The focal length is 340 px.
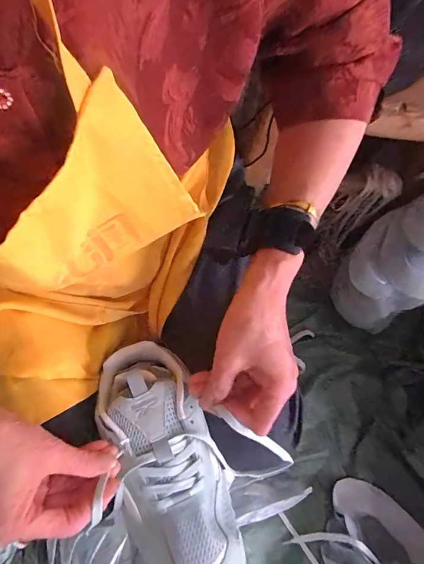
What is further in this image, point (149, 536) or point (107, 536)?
point (107, 536)

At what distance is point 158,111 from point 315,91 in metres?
0.120

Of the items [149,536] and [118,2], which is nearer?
[118,2]

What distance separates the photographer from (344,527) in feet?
2.150

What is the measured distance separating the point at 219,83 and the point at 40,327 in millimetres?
269

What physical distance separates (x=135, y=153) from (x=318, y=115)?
144 mm

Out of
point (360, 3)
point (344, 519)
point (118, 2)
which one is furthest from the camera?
point (344, 519)

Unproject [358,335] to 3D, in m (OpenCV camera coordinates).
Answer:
(0.329, 0.126, 0.809)

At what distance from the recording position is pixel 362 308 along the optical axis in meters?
0.713

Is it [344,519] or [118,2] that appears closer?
[118,2]

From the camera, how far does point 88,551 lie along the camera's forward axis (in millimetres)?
521

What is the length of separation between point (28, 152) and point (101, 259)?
104 millimetres

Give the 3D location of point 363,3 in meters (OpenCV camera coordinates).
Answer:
(0.102, -0.190, 0.263)

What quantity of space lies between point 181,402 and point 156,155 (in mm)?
220

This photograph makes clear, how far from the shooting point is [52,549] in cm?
53.1

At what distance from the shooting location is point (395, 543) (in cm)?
68.9

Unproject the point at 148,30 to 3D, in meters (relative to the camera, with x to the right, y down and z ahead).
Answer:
(-0.036, -0.136, 0.194)

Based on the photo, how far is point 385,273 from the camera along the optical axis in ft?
1.938

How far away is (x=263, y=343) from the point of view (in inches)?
10.53

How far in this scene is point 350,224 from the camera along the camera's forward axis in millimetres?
688

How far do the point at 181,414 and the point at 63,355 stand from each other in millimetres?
135

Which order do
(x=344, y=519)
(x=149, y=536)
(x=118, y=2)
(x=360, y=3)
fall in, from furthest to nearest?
1. (x=344, y=519)
2. (x=149, y=536)
3. (x=360, y=3)
4. (x=118, y=2)

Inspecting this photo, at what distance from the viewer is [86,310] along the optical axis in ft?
1.140
